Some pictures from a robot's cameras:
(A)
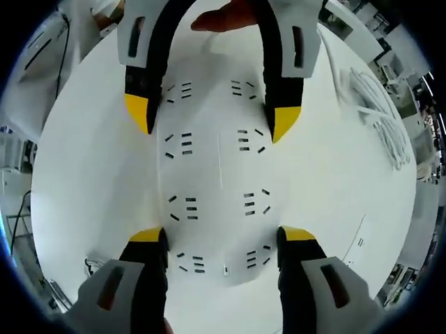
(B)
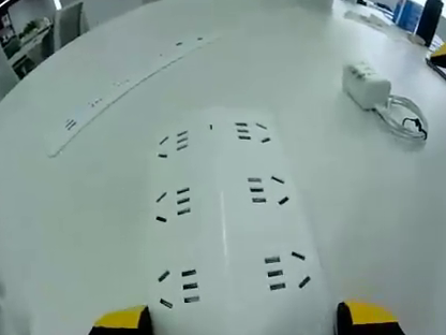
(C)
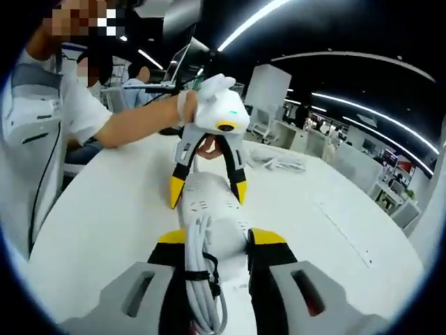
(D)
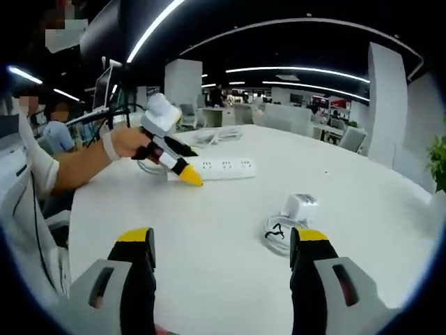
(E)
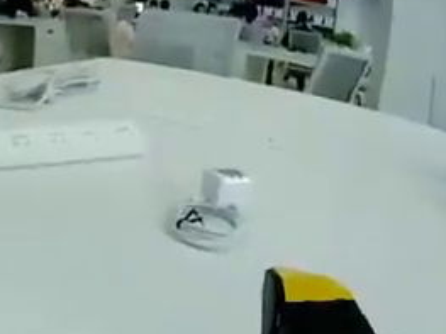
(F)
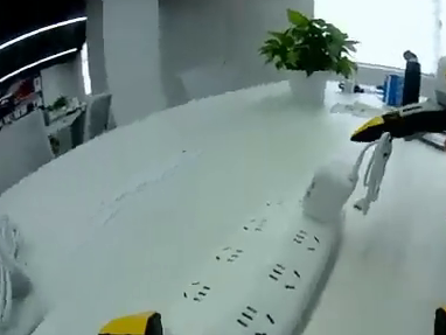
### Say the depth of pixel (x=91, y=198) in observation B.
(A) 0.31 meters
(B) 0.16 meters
(B)

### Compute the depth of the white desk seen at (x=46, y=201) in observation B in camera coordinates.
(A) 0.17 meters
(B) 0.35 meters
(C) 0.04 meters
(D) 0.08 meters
(A)

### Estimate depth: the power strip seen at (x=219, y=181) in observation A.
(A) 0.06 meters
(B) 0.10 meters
(B)

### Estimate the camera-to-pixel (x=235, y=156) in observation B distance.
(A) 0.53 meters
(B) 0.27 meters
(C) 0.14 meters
(C)

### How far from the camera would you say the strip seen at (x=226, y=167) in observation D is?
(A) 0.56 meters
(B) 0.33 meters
(B)

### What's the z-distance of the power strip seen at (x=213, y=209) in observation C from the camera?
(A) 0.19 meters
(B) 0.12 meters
(A)

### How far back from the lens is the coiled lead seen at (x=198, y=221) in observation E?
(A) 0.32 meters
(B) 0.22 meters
(A)

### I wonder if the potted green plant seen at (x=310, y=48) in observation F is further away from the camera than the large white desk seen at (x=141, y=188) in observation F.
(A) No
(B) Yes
(B)

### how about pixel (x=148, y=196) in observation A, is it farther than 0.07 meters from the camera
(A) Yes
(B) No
(A)

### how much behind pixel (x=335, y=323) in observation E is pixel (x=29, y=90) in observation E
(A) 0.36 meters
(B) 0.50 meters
(B)

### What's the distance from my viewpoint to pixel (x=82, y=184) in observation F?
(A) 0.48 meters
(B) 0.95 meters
(A)

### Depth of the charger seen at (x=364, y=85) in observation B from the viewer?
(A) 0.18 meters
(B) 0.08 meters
(A)

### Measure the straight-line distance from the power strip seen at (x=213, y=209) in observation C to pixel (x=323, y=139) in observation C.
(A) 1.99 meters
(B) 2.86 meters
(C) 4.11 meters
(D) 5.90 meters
(A)

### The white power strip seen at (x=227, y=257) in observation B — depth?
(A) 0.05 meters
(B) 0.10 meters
(B)

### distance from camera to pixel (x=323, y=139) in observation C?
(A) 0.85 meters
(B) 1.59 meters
(B)

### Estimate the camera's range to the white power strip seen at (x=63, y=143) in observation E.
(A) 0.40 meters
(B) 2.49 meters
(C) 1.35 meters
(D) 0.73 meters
(A)

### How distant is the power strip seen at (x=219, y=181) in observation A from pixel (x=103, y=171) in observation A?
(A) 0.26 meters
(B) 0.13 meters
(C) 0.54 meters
(B)

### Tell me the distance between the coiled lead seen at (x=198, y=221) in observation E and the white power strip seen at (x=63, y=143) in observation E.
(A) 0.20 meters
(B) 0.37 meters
(A)

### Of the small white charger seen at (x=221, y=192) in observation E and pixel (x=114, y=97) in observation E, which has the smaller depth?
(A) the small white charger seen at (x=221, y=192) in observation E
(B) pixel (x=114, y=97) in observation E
(A)

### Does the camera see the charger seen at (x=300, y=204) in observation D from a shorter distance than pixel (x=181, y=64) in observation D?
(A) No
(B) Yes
(B)

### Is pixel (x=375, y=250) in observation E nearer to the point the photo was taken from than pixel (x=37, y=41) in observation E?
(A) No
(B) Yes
(B)

